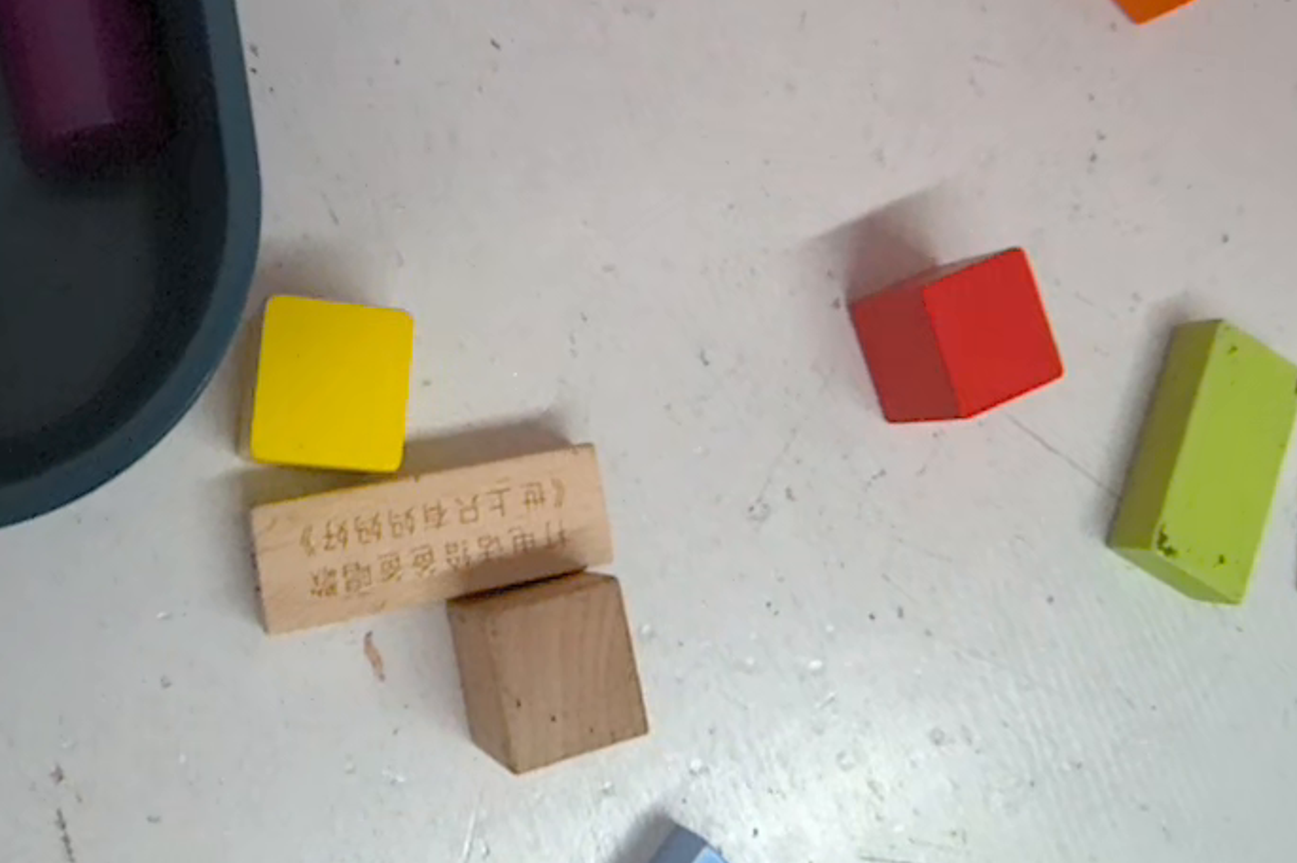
**Question:** Does the yellow cube @ (x=326, y=417) measure less than 40 mm from side to side? Answer yes or no.
**Answer:** Yes

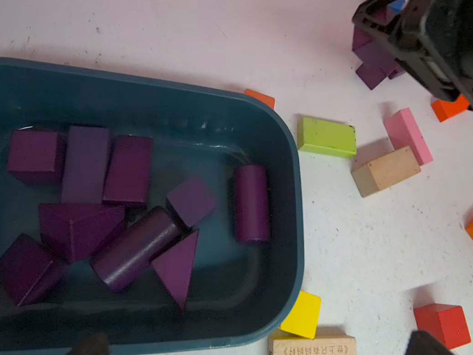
**Question:** Does the long purple brick @ (x=125, y=187) measure less than 13 mm from side to side? Answer yes or no.
**Answer:** No

